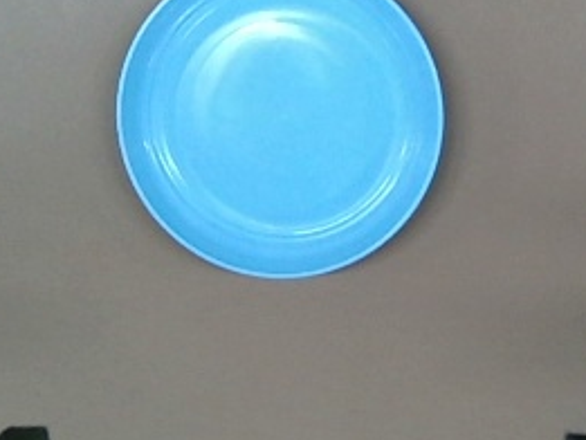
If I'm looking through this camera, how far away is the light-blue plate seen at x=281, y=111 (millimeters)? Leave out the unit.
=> 543
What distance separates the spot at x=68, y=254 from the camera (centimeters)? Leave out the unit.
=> 59.1
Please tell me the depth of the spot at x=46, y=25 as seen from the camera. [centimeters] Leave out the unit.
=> 55.9
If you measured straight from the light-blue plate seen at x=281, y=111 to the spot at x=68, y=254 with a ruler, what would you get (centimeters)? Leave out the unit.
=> 17.3
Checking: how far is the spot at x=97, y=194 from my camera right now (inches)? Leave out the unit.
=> 22.8
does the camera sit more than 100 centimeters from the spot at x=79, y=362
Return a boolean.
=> False
